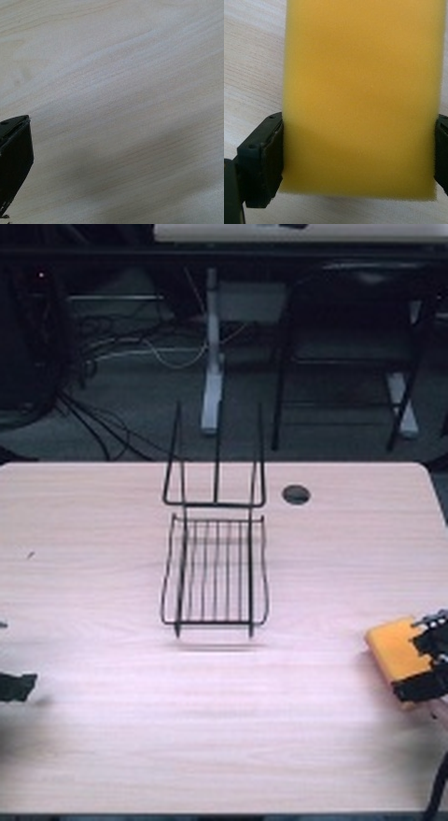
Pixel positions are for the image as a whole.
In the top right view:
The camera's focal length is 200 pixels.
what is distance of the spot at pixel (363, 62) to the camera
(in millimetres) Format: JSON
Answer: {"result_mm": 88}
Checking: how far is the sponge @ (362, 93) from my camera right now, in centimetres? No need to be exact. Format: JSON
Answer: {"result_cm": 9}
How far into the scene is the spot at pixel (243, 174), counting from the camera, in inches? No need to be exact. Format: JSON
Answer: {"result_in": 3}
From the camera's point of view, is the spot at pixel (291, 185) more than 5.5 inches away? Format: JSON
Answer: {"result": false}
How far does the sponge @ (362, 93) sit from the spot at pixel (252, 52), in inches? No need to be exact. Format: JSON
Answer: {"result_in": 4}
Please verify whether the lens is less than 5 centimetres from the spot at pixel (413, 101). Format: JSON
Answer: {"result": false}
